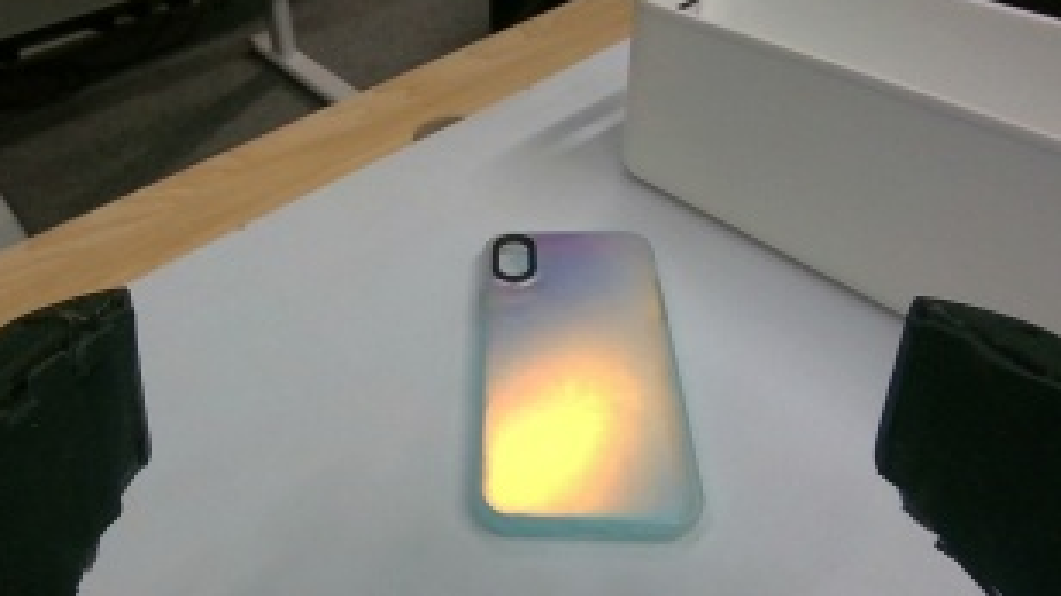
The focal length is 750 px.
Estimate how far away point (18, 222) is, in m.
1.44
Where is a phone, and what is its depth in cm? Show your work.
Location: (583, 453)
Edge pixels: (483, 381), (680, 387)
Apparent span = sqrt((680 - 483)^2 + (387 - 381)^2) = 197 px
Actual span ≈ 7.3 cm
Depth = focal length * actual span / apparent span = 750 * 7.3 / 197 = 27.8 cm
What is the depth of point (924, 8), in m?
0.32
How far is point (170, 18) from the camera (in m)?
2.06
